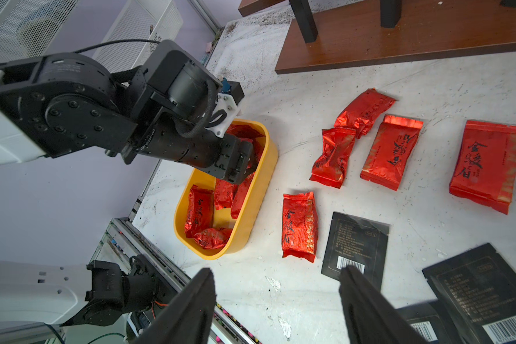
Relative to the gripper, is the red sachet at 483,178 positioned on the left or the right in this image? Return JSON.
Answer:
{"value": "right"}
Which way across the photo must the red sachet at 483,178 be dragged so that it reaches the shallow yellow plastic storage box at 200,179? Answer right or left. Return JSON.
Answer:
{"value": "left"}
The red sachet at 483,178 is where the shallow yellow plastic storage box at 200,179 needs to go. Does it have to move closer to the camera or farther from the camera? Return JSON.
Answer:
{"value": "closer"}
